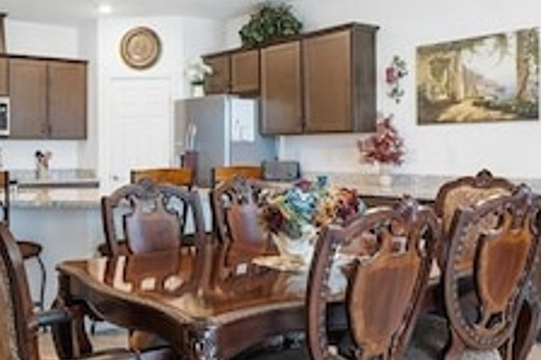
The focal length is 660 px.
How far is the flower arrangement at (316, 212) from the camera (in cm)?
250.6
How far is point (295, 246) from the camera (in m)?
2.57
